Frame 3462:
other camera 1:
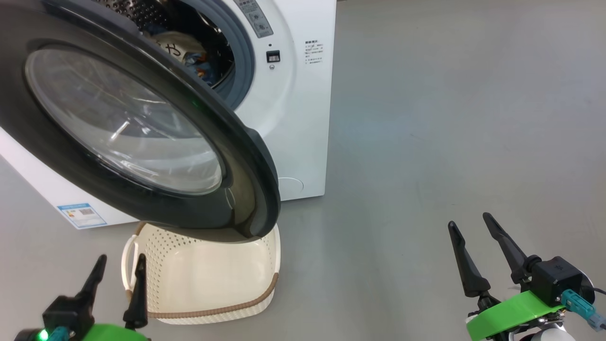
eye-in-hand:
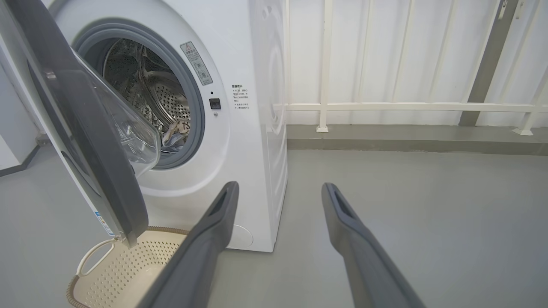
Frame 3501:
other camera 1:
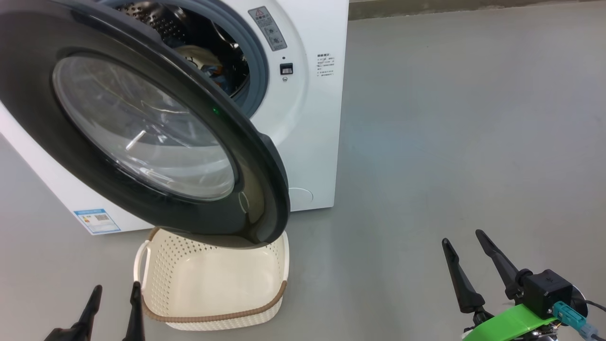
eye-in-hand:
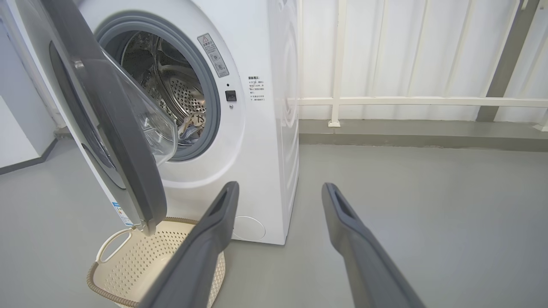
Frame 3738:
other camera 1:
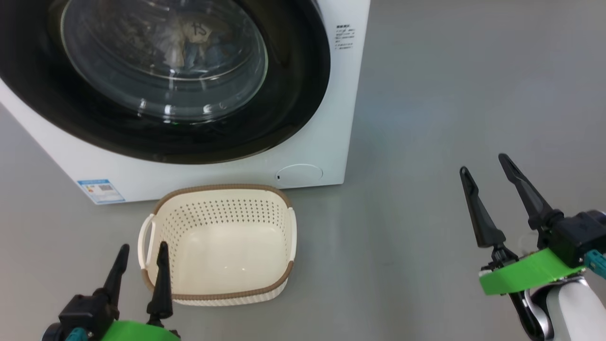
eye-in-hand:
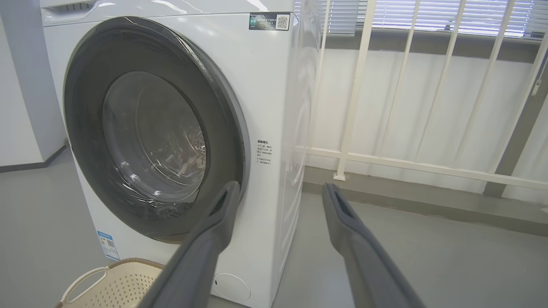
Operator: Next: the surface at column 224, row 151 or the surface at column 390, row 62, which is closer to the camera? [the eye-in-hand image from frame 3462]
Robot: The surface at column 224, row 151.
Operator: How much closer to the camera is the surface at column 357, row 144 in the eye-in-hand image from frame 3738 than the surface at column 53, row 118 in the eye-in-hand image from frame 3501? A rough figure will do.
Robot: 10 in.
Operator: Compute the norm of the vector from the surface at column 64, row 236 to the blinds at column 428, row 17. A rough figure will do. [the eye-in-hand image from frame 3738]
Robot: ~68 in.
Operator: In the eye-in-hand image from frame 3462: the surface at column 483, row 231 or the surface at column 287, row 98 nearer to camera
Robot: The surface at column 483, row 231.
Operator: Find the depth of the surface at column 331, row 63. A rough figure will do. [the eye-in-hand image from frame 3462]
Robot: ~42 in.
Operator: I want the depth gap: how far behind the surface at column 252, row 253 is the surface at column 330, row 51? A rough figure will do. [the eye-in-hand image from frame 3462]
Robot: ~18 in.
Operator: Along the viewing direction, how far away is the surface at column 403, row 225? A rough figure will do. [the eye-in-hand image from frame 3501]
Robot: ~25 in.
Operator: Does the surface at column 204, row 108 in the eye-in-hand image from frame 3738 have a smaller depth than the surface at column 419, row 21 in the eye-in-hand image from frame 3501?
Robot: Yep.
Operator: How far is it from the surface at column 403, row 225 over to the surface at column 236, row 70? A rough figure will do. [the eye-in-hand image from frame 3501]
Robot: ~25 in.
